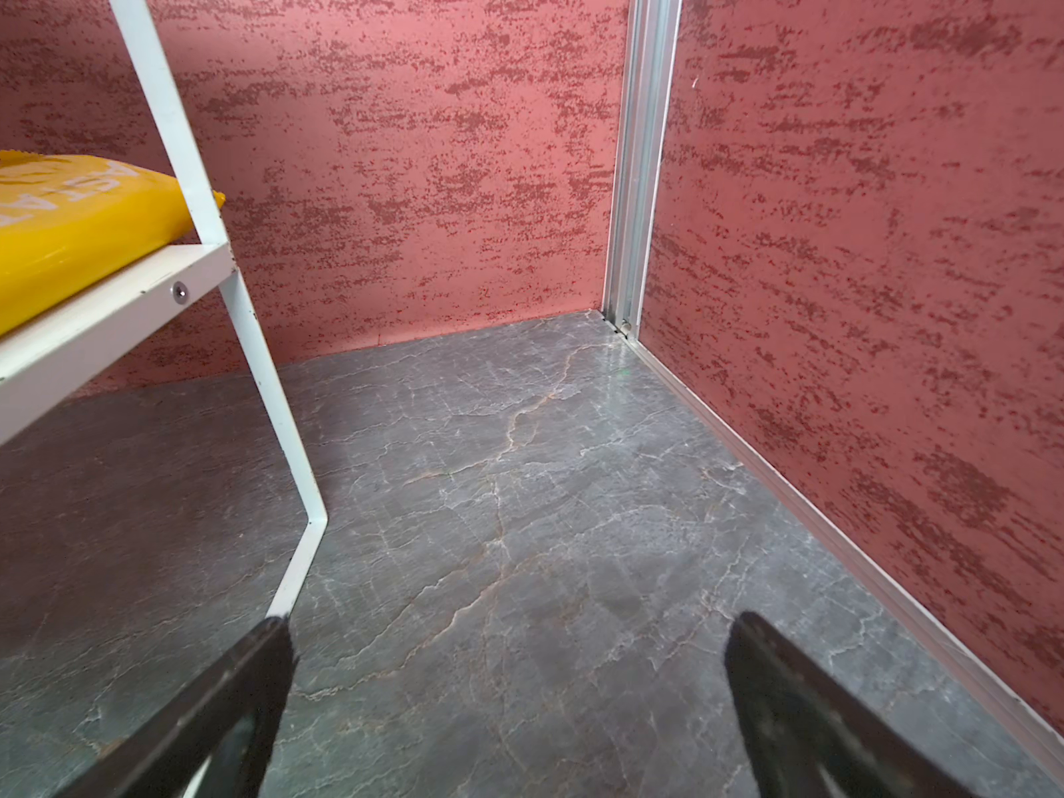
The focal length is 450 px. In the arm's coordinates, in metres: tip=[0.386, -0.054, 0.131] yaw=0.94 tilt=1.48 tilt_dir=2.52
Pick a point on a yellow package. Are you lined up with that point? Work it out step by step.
Yellow package: at (10, 234)
Where the gripper would land if lowered vertically: below the image
Gap right in the image ~ -0.143 m
Gap up in the image ~ 0.080 m
Image right, in the arm's axes = (cos(yaw), sin(yaw)) = (cos(0.94), sin(0.94)) = (0.590, 0.808)
Image up, in the arm's axes = (-sin(yaw), cos(yaw)) = (-0.808, 0.590)
Move = gap right * image right + gap up * image up = -0.143 * (0.590, 0.808) + 0.080 * (-0.808, 0.590) = (-0.149, -0.068) m
Goal = tip + move = (0.386, -0.054) + (-0.149, -0.068) = (0.237, -0.122) m
Length of the move = sqrt((-0.149)**2 + (-0.068)**2) = 0.164 m
Lined up (within 0.02 m)? 0.164 >= 0.02, so no
